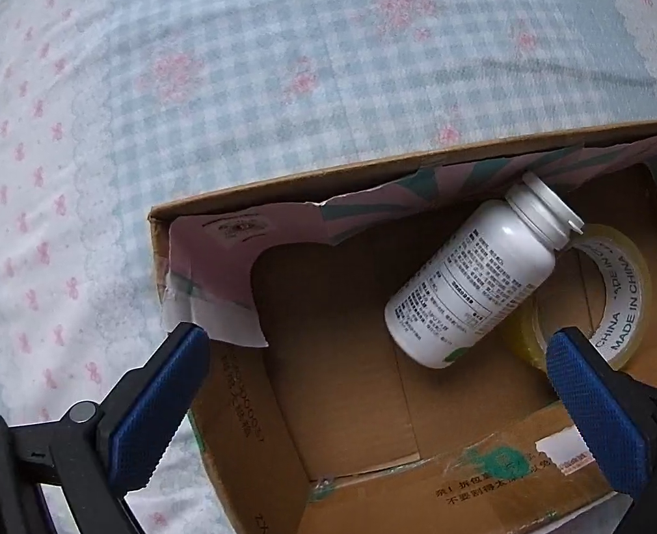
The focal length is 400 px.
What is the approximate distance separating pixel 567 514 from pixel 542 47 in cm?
29.5

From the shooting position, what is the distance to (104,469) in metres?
0.067

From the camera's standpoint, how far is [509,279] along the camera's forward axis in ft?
0.538

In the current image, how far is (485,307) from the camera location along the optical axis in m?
0.173

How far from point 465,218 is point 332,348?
11.0cm

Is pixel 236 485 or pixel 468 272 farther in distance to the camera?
pixel 468 272

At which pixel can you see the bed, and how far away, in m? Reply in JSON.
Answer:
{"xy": [315, 12], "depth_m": 0.238}

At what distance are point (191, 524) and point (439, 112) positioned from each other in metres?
0.338

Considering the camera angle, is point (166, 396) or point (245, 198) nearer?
point (166, 396)

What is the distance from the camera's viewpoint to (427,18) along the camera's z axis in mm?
234

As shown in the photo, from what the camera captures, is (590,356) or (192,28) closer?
(590,356)

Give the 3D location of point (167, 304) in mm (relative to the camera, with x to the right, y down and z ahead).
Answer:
(-60, 15, 141)

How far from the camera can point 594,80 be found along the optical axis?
227 mm

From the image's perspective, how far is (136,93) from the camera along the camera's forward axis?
244mm

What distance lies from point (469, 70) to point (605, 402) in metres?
0.229

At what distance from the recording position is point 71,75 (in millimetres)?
248

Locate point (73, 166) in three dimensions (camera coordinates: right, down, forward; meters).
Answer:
(-0.191, -0.066, 0.246)

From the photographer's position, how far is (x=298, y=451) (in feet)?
0.759
